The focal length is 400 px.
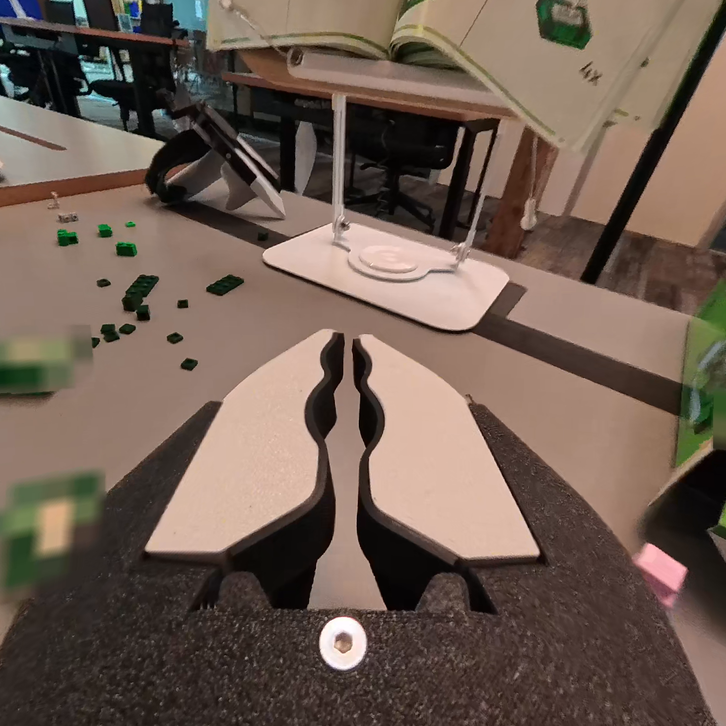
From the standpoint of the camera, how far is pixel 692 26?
0.260 metres

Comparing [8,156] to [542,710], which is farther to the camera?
[8,156]

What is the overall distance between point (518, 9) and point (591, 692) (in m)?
0.332

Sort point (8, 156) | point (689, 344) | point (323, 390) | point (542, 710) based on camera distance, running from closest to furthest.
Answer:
point (542, 710) < point (323, 390) < point (689, 344) < point (8, 156)

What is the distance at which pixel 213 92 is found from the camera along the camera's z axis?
4667 mm

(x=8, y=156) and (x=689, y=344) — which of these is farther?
(x=8, y=156)

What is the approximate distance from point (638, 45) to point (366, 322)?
248mm

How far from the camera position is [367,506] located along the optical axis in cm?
7.1

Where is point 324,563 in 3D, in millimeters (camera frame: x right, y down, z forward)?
(-17, 86, 169)

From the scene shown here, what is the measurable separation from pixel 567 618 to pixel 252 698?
0.043 m

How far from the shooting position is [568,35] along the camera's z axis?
0.846 ft

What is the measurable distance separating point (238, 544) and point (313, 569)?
11.6 cm

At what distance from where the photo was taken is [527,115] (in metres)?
0.265

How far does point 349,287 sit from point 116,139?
618mm

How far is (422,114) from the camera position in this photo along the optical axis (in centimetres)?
152.3

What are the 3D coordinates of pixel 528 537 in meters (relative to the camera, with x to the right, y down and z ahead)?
(0.027, 0.029, 0.067)

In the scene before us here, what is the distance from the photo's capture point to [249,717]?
4.2 centimetres

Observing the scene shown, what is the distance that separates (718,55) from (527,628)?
3.796 metres

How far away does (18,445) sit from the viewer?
7.64 inches

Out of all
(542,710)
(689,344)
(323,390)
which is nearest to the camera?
(542,710)

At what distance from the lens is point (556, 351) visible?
33.1 centimetres

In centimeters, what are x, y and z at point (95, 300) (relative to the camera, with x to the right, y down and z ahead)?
(-21.2, -4.8, 30.7)

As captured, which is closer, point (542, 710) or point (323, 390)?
point (542, 710)
